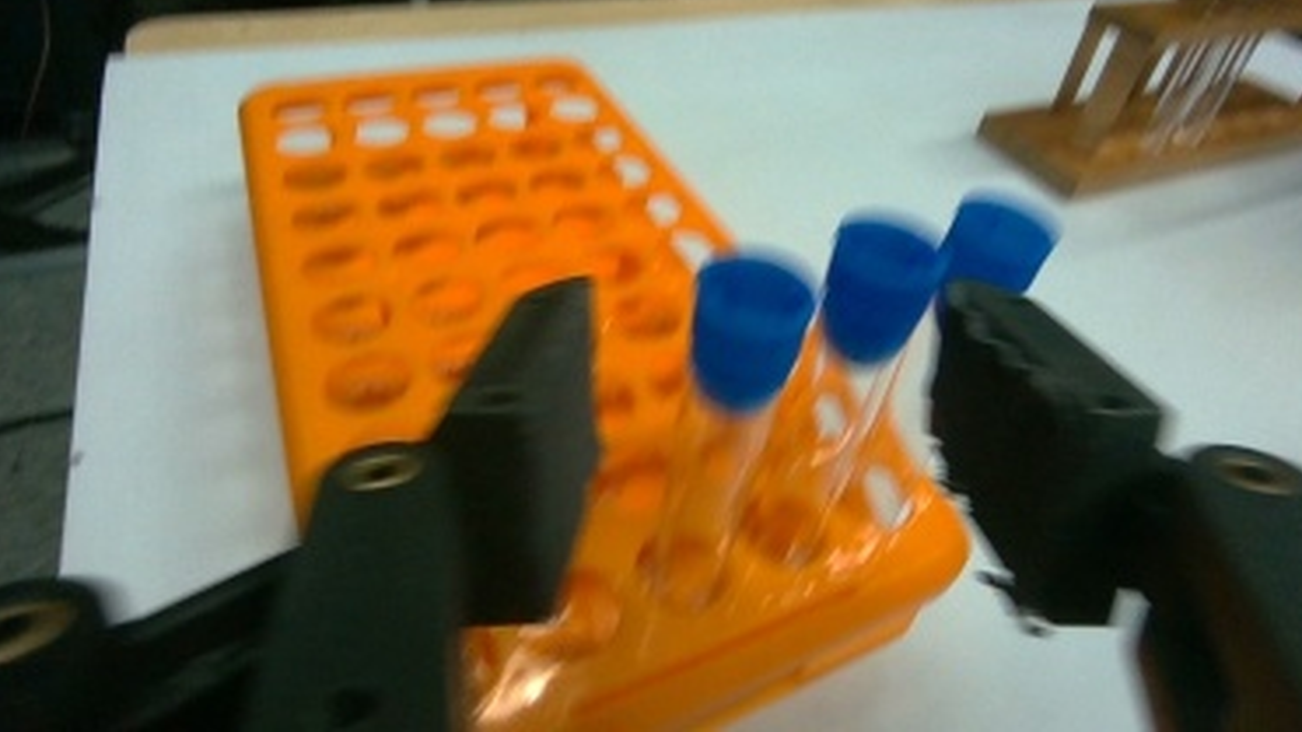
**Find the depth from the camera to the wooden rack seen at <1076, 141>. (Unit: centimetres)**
I'd estimate 37.2 cm.

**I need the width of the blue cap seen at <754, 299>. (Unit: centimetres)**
1.4 cm, roughly.

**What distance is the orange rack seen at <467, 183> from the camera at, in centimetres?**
Close to 23.3 cm.

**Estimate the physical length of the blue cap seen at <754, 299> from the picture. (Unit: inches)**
Approximately 0.8 in.

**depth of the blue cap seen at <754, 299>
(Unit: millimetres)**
Around 102 mm.

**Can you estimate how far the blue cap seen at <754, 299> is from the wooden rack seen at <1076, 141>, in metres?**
Roughly 0.334 m.

